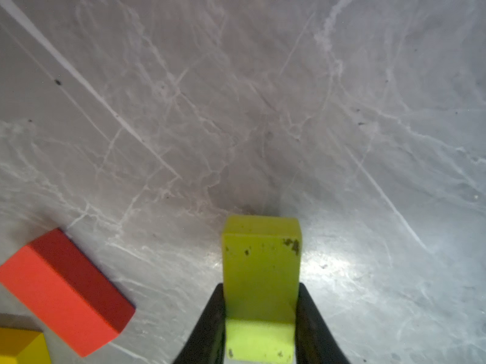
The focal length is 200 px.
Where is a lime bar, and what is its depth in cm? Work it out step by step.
Pixel: (260, 240)
Edges: (223, 287), (298, 291)
Size in the image = sqrt((298 - 223)^2 + (291 - 287)^2) = 75 px
Actual size: about 2.9 cm
Depth = focal length * actual size / size in the image = 200 * 2.9 / 75 = 7.7 cm
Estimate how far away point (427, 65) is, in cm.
8.2
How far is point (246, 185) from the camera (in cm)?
9.8
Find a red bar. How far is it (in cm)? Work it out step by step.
Pixel: (48, 274)
Edges: (22, 248), (111, 340)
Size in the image = sqrt((111 - 22)^2 + (340 - 248)^2) = 128 px
Actual size: about 6.0 cm
Depth = focal length * actual size / size in the image = 200 * 6.0 / 128 = 9.4 cm
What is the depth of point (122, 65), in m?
0.086
